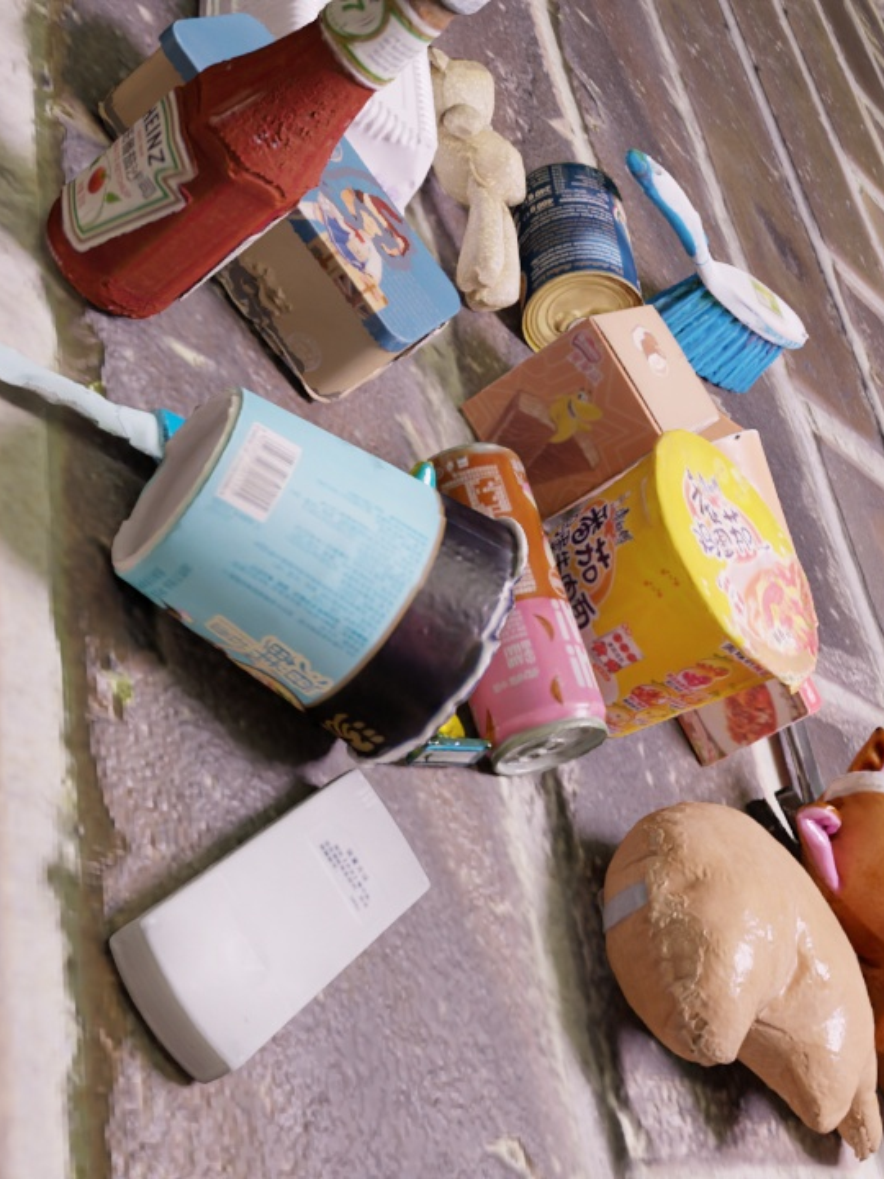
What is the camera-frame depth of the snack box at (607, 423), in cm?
82.5
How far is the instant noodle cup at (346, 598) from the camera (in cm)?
55.4
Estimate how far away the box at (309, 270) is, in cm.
69.3
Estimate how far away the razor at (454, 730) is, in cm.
64.2
